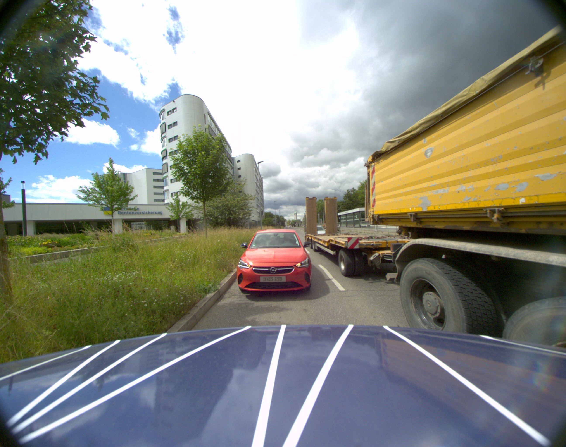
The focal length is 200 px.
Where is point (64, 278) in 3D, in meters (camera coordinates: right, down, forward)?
(-5.35, 1.27, 4.83)

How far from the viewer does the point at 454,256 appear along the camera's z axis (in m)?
2.17

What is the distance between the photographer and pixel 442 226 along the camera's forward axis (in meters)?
2.01

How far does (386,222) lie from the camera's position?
2976 millimetres

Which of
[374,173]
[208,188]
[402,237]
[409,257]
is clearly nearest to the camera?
[409,257]

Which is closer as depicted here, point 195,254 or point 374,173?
point 374,173

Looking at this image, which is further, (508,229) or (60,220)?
(60,220)

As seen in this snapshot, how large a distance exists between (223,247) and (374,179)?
19.7ft

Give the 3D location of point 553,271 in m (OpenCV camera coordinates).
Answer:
(2.01, 0.34, 1.48)

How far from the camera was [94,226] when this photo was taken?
126 ft

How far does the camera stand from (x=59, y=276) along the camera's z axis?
5.15 metres

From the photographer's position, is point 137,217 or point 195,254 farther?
point 137,217

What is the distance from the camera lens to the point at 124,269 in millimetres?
5235

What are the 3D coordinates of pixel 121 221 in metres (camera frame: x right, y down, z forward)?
(-27.69, -0.75, 33.95)

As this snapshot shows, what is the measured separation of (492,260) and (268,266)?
3.29 metres

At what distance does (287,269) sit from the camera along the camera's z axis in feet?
13.5

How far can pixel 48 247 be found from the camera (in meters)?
11.3

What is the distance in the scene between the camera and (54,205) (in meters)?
29.1

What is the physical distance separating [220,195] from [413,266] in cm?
1048

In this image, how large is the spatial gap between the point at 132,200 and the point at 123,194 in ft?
3.17

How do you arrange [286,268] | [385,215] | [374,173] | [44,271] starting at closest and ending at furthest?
[385,215], [374,173], [286,268], [44,271]

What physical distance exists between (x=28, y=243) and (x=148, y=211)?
82.8ft

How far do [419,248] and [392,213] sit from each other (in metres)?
0.66
